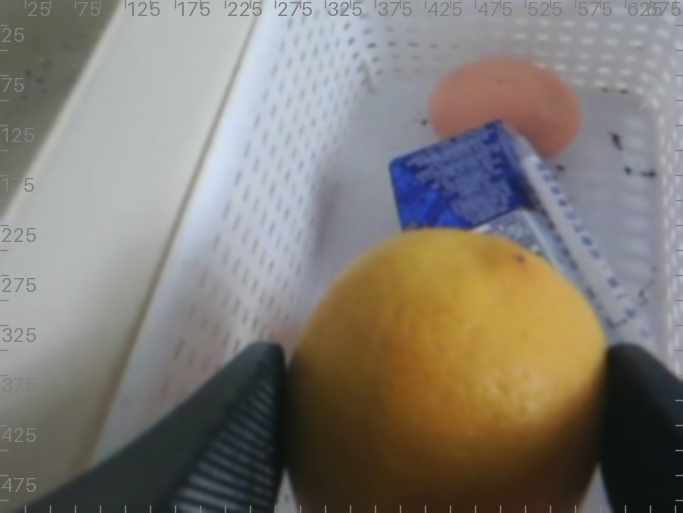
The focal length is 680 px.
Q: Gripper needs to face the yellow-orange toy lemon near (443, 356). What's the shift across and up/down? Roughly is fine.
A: Slide 0cm left and 2cm up.
